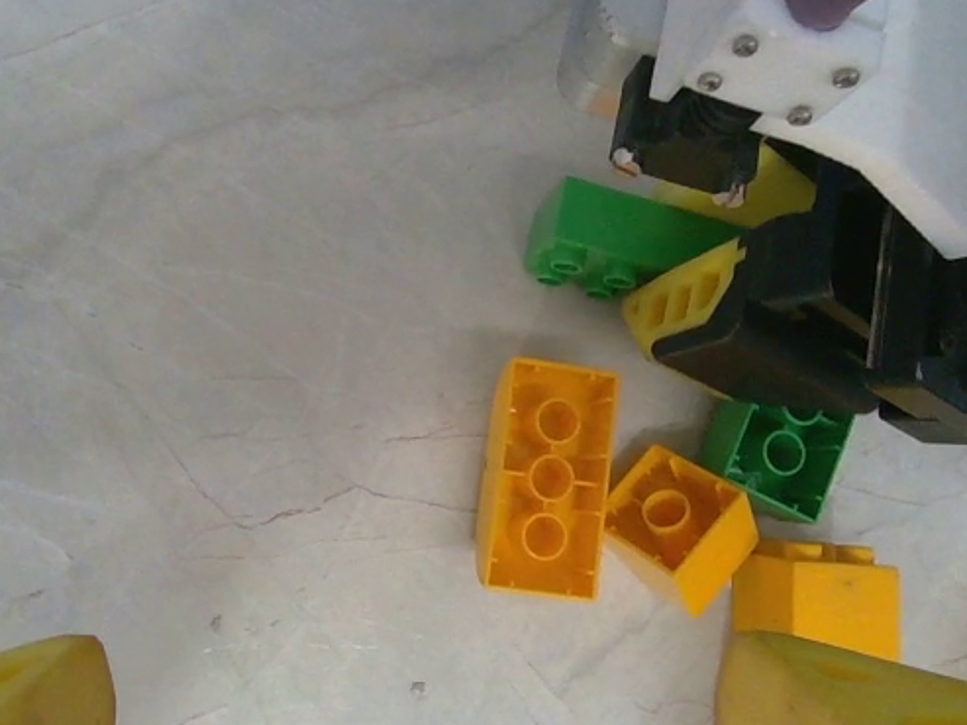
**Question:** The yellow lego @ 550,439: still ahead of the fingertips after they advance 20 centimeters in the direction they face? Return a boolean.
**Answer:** False

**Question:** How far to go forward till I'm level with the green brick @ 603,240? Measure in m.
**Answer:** The green brick @ 603,240 is 0.141 meters ahead.

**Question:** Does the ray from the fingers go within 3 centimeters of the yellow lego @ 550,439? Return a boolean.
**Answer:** False

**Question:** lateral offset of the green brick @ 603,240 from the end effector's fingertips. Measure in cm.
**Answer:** From here, 5.4 centimeters right.

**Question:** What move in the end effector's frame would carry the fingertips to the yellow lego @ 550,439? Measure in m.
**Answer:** Move 0.039 meters right, 0.036 meters down and 0.118 meters forward.

